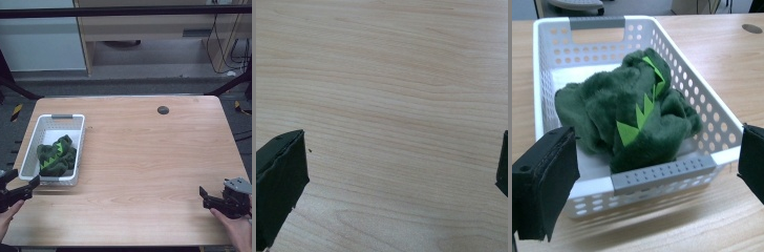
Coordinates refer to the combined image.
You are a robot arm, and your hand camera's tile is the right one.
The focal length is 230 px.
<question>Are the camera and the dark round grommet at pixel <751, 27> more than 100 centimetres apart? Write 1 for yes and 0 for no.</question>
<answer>0</answer>
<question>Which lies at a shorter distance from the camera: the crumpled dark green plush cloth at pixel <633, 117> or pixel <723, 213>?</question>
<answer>The crumpled dark green plush cloth at pixel <633, 117>.</answer>
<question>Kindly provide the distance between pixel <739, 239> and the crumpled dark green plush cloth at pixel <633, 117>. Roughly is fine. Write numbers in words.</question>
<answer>Fifteen centimetres.</answer>
